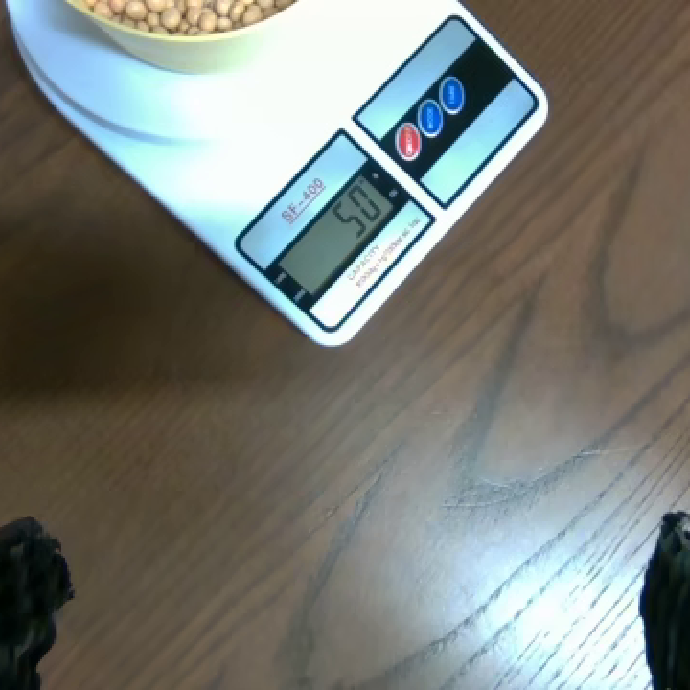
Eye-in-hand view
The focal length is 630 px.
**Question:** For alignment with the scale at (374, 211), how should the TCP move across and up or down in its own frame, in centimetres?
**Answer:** Right: 0.6 cm, then up: 0.7 cm.

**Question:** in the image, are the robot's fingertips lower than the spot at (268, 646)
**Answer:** No.

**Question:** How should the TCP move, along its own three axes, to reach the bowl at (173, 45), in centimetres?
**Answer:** Left: 6.0 cm, then up: 7.1 cm, then forward: 15.2 cm.

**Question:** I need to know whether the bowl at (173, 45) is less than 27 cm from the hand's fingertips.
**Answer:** Yes.

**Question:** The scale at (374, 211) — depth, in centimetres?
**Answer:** Approximately 26.4 cm.

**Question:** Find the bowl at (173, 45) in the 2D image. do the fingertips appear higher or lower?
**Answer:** Lower.

